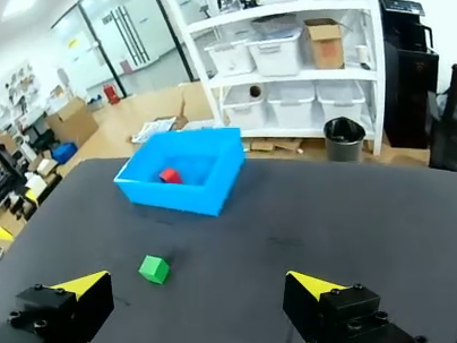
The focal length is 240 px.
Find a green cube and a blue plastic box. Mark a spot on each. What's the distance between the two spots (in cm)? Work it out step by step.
Green cube: pixel (155, 269), depth ≈ 33.1 cm
Blue plastic box: pixel (207, 156), depth ≈ 52.8 cm
Offset in the image plane ≈ 20.6 cm
Depth offset = 52.8 − 33.1 = 19.7 cm
Total distance = √(offset in the image plane² + depth offset²) = √(20.6² + 19.7²) = 28.5 cm
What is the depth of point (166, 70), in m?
3.362
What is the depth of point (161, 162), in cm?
57.3
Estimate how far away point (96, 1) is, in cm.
257.2
